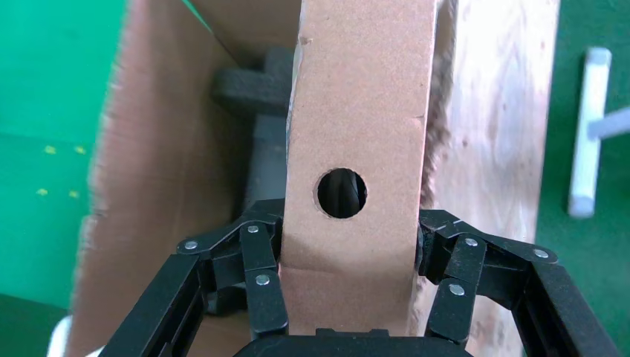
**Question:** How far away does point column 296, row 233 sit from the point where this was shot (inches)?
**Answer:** Approx. 4.6 inches

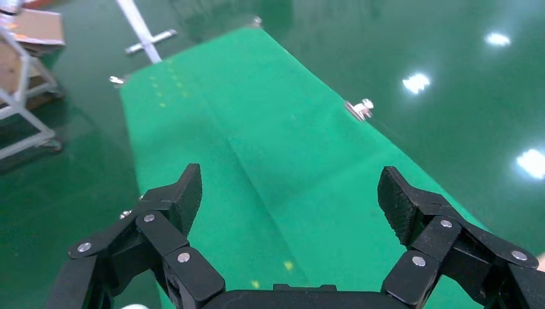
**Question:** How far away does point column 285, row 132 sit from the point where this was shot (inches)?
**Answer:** Approx. 29.6 inches

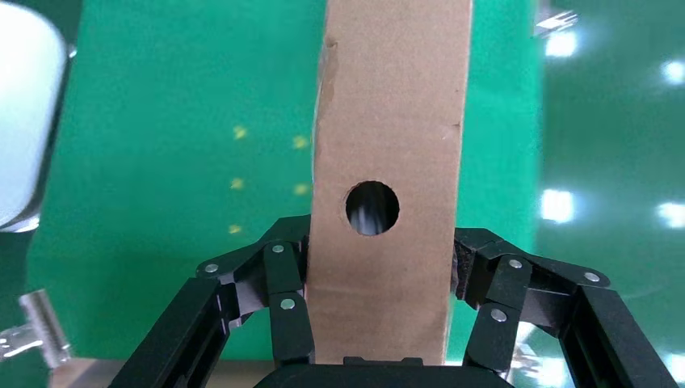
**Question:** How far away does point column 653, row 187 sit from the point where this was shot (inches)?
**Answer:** Approx. 21.8 inches

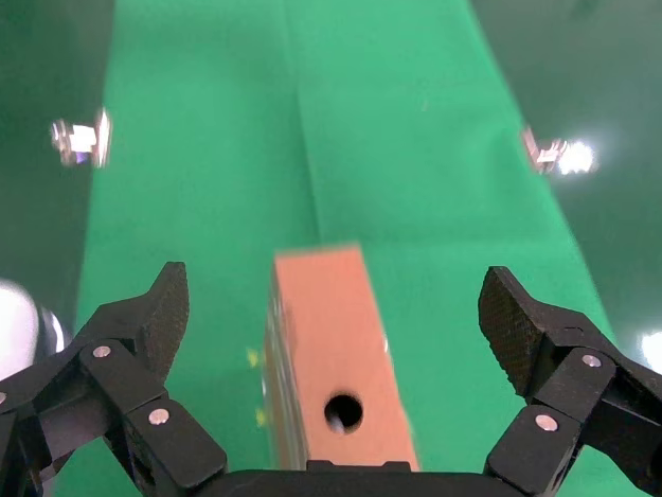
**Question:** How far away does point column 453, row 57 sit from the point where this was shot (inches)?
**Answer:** Approx. 29.3 inches

